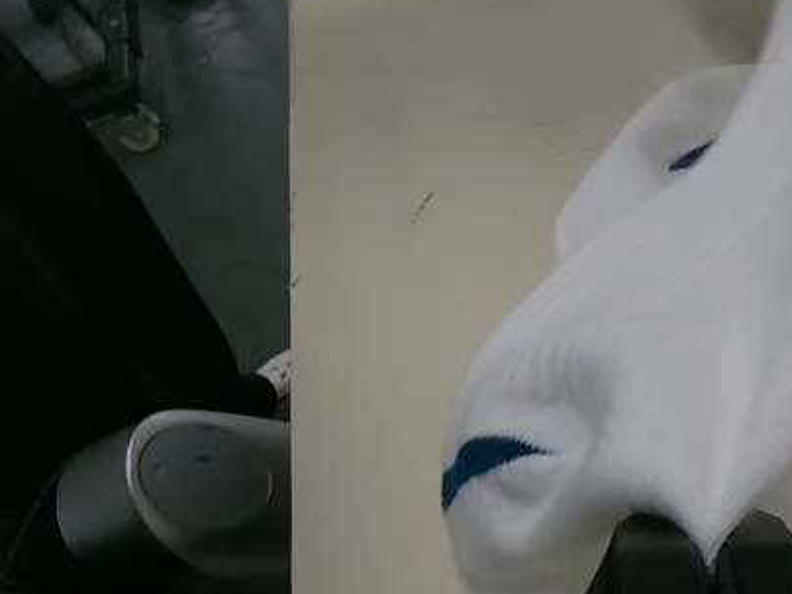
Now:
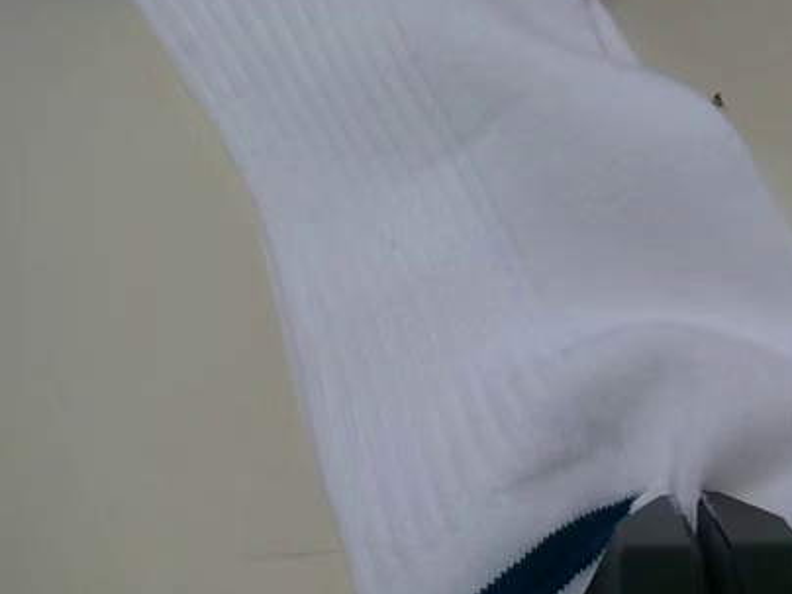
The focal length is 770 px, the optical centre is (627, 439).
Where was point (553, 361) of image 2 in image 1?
hidden
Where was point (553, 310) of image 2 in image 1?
[783, 476]
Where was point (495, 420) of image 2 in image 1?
hidden
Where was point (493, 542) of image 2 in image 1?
out of view
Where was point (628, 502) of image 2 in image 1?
out of view
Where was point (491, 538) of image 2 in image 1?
out of view
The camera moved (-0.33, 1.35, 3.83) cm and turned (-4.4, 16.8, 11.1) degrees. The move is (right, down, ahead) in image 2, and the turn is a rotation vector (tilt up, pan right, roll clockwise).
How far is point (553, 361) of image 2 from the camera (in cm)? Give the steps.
In image 1: hidden, so can't triangulate
Estimated depth ≈ 11.1 cm
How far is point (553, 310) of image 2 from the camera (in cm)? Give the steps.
In image 1: (783, 476)
Lens distortion: small
Without the rotation = (783, 476) rotated by (4.4, -16.8, -11.1) degrees = (555, 408)
Parallax in y = 408 - 310 = 98 px
Pixels from centre = 408 - 439 = -31 px
Depth = (focal length · move down - pixels from centre · move ahead) / parallax = (770 · 1.35 - (-31) · 3.83) / 98 = (1039.5 - (-118.73)) / 98 = 1158.23 / 98 = 11.8 cm
